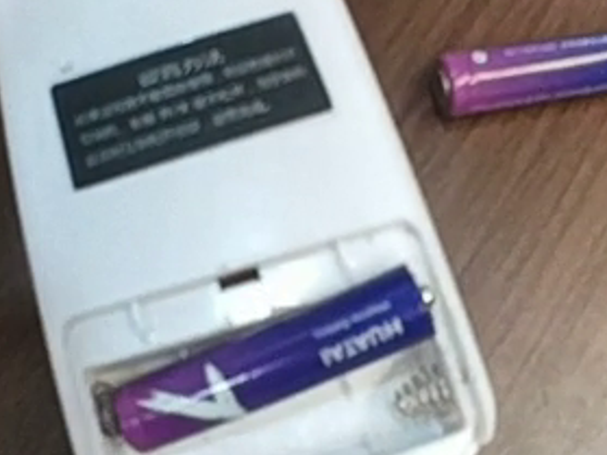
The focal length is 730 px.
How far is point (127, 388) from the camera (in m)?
0.09
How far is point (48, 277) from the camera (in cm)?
9.3
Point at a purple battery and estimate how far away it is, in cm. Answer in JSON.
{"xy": [244, 375], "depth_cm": 8.9}
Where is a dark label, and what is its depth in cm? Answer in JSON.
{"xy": [162, 105], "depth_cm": 9.9}
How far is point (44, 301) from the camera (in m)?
0.09
